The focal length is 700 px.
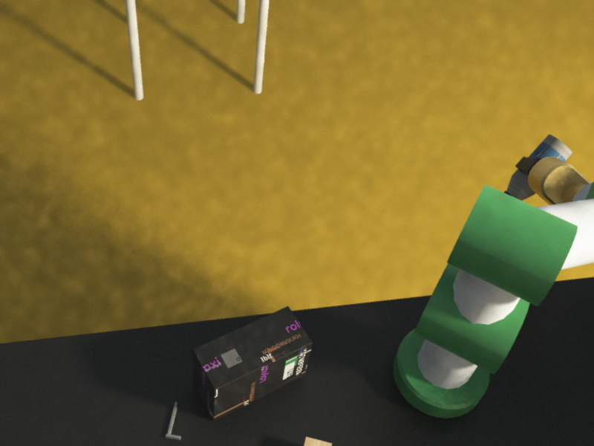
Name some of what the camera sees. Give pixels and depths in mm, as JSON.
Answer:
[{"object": "hex key", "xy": [171, 423], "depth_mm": 868}, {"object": "box", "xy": [250, 362], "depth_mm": 838}]

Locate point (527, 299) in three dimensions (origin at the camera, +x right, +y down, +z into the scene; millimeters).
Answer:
(240, 79, 728)

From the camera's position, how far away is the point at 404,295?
1.85 m

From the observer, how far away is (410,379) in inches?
35.69

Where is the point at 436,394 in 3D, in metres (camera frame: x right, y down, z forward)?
(0.179, 0.219, 0.897)

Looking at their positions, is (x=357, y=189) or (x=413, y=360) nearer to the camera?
(x=413, y=360)

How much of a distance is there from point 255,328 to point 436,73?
179.8cm

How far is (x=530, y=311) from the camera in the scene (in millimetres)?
1035

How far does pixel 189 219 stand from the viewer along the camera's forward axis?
76.09 inches

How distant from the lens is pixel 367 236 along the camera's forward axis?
1.96m

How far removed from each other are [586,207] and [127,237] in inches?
52.95

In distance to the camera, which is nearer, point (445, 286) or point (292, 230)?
point (445, 286)

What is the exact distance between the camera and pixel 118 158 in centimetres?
204.7

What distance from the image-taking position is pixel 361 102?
231.5cm

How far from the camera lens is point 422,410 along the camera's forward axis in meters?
0.91

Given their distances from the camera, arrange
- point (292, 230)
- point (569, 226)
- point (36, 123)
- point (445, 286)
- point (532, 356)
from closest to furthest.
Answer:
point (569, 226) < point (445, 286) < point (532, 356) < point (292, 230) < point (36, 123)

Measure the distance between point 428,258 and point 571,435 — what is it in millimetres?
1032

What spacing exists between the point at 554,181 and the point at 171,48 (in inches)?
67.65
